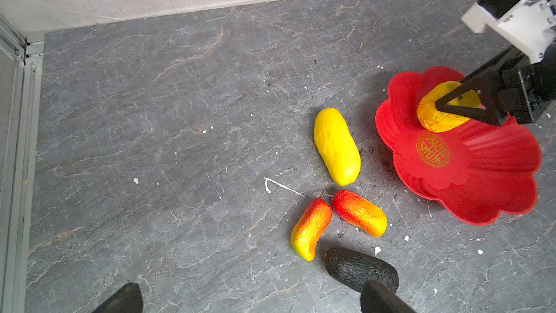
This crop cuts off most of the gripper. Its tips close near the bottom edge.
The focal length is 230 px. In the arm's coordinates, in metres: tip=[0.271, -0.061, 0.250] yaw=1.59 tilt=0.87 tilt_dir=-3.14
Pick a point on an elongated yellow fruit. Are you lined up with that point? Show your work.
Elongated yellow fruit: pixel (333, 139)
Spot straight below the gripper: (245, 281)
Error right in the picture ≈ 0.132 m
Error up in the picture ≈ 0.184 m
Picture right, in the arm's axes = (cos(yaw), sin(yaw)) = (cos(1.59), sin(1.59)) = (-0.019, 1.000)
Picture up, in the arm's axes = (-sin(yaw), cos(yaw)) = (-1.000, -0.019)
Move = error right * picture right + error up * picture up = 0.132 * (-0.019, 1.000) + 0.184 * (-1.000, -0.019) = (-0.187, 0.129) m
New position = tip + move = (0.271, -0.061) + (-0.187, 0.129) = (0.084, 0.068) m
Distance to move = sqrt((-0.187)^2 + 0.129^2) = 0.227 m
Lined up (within 0.02 m)? 0.227 >= 0.02, so no
